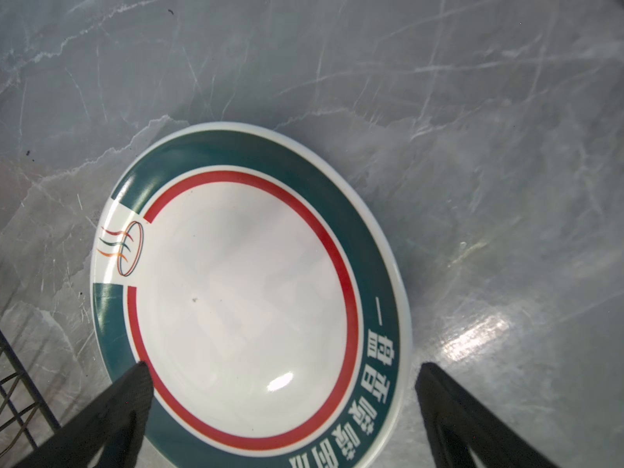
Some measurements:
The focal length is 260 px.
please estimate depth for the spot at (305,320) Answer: 14.1 cm
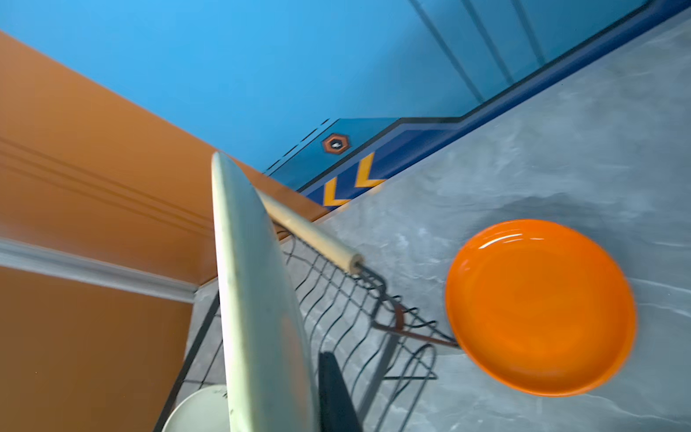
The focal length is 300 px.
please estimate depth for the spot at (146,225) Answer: 61.3 cm
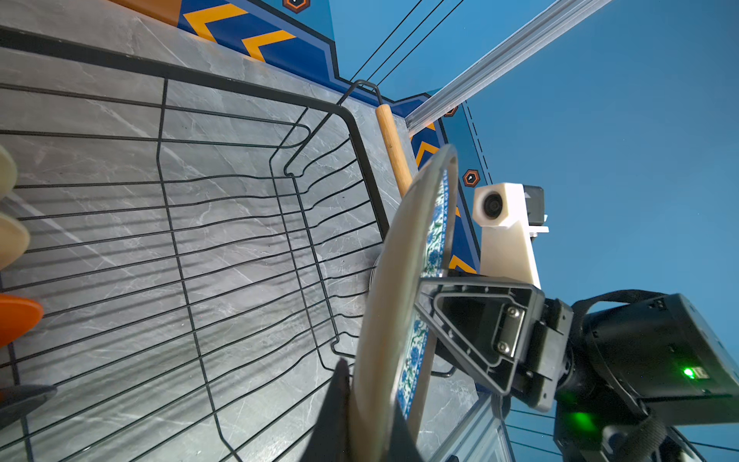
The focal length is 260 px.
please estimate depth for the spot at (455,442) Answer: 52.6 cm
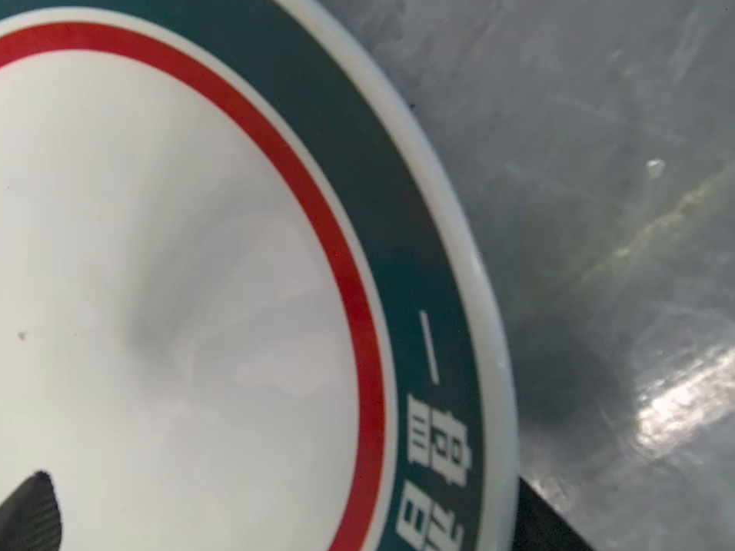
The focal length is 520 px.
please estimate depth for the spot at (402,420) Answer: 9.8 cm
